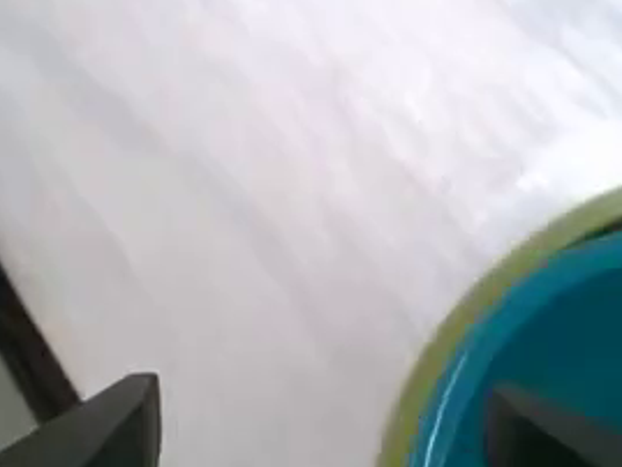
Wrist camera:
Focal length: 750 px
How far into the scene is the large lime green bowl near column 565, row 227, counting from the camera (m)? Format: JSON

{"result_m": 0.189}

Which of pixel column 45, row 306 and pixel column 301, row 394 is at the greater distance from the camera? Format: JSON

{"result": "pixel column 45, row 306"}

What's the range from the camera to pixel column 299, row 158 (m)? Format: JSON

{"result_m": 0.299}

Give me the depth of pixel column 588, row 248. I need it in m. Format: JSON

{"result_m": 0.180}

